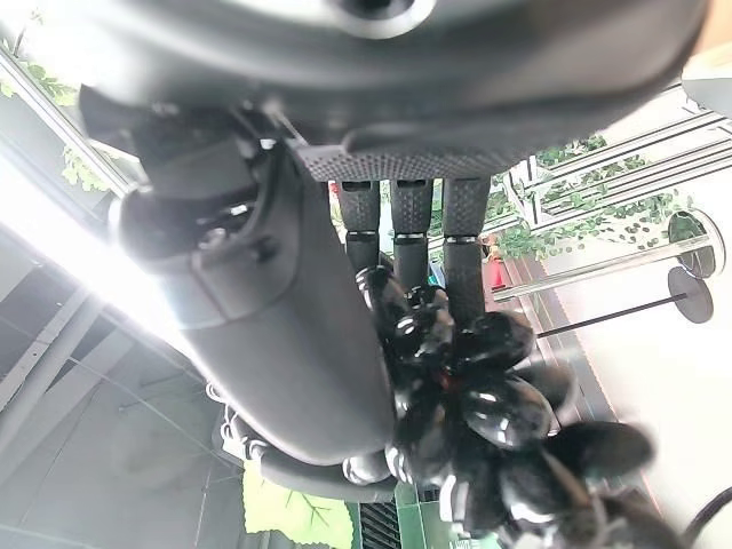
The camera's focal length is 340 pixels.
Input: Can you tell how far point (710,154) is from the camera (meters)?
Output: I'd say 0.944 meters.
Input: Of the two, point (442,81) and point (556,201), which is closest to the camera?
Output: That would be point (442,81).
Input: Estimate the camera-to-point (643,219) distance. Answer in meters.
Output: It's about 1.665 meters away.
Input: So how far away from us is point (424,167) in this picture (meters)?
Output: Around 0.082 meters.
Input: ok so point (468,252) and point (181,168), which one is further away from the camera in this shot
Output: My answer is point (468,252).
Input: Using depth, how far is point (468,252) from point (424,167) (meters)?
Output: 0.081 meters
